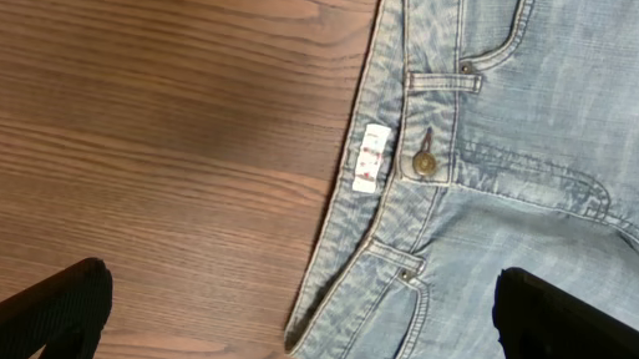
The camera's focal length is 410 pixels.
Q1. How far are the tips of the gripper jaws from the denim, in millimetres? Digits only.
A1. 273

